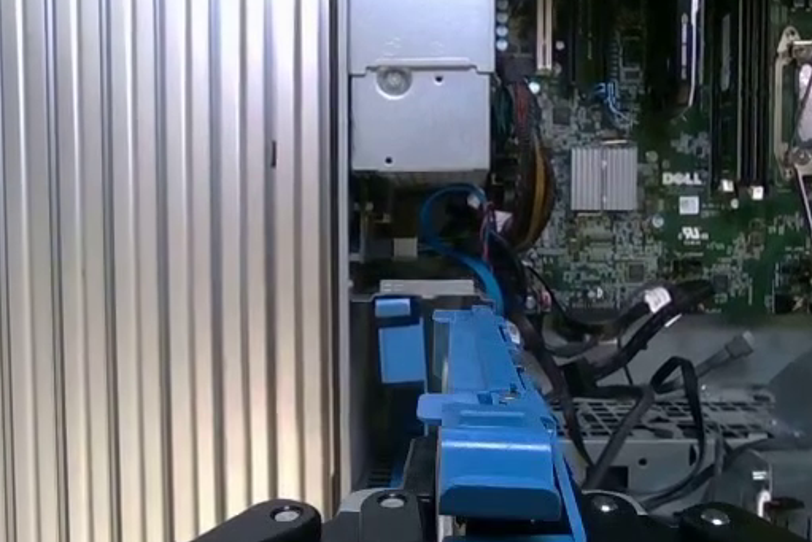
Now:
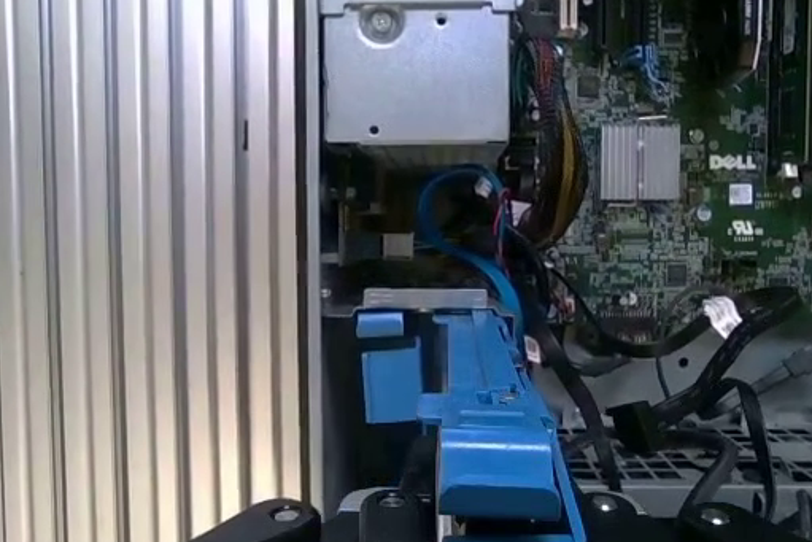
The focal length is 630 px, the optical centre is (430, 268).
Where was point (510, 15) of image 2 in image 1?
[490, 74]
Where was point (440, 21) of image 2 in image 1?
[438, 79]
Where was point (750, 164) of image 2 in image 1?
[697, 180]
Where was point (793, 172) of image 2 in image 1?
[730, 187]
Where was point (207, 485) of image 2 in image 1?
[240, 451]
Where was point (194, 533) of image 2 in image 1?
[229, 492]
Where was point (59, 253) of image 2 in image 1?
[116, 254]
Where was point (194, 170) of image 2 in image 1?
[231, 184]
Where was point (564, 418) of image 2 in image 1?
[543, 393]
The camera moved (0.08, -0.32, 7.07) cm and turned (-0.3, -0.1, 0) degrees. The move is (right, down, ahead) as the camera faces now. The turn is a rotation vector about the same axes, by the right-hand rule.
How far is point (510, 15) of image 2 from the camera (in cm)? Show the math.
Match in image 1: (490, 74)
Lens distortion: small
Corrected for the turn = (490, 74) rotated by (0.3, 0.1, 0) degrees = (491, 70)
Disparity in y = 70 − 15 = 55 px
Pixels from centre = 70 − 268 = -198 px
Depth = (focal length × move down − pixels from centre × move ahead) ÷ disparity = (630 × (-0.32) − (-198) × 7.07) ÷ 55 = (-201.6 − (-1399.86)) ÷ 55 = 1198.26 ÷ 55 = 21.8 cm
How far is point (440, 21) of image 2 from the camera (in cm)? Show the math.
Match in image 1: (438, 79)
Lens distortion: small
Corrected for the turn = (438, 79) rotated by (0.3, 0.1, 0) degrees = (439, 75)
Disparity in y = 75 − 21 = 54 px
Pixels from centre = 75 − 268 = -193 px
Depth = (focal length × move down − pixels from centre × move ahead) ÷ disparity = (630 × (-0.32) − (-193) × 7.07) ÷ 54 = (-201.6 − (-1364.51)) ÷ 54 = 1162.91 ÷ 54 = 21.5 cm
